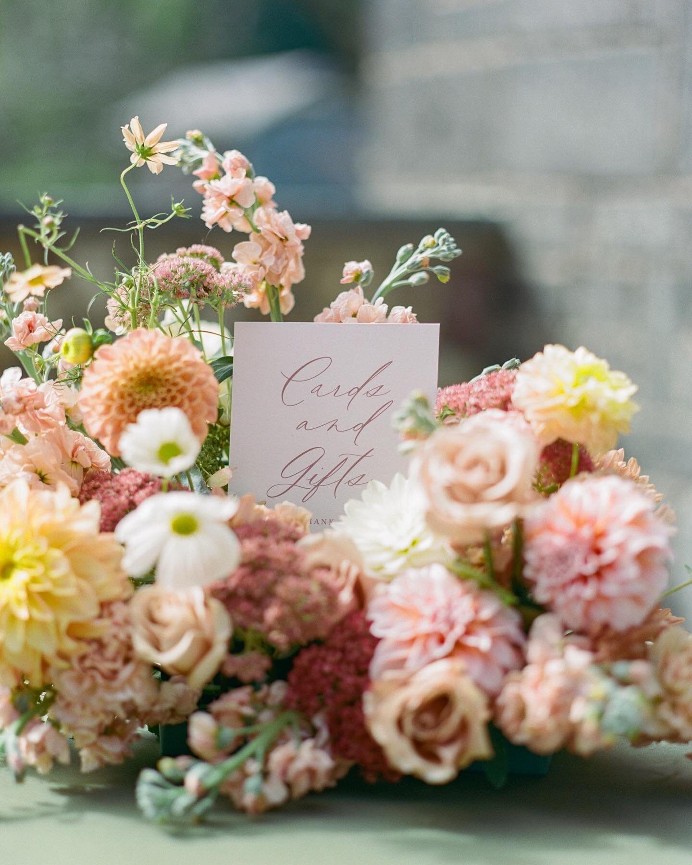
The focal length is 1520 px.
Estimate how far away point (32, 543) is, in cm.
81.3
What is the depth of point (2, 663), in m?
0.822
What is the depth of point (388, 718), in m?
0.773
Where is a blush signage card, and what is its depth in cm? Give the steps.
Location: (323, 408)
Edge pixels: (229, 489), (438, 325)
Size in the image = √((438 - 229)² + (489 - 325)²) = 266 px
True size ≈ 17.4 cm
Depth = focal length × true size / size in the image = 1520 × 17.4 / 266 = 99.4 cm
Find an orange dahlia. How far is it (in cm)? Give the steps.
Location: (145, 384)
Edge pixels: (80, 398), (213, 372)
Size in the image = √((213 - 80)² + (398 - 372)²) = 136 px
True size ≈ 8.0 cm
Depth = focal length × true size / size in the image = 1520 × 8.0 / 136 = 89.4 cm
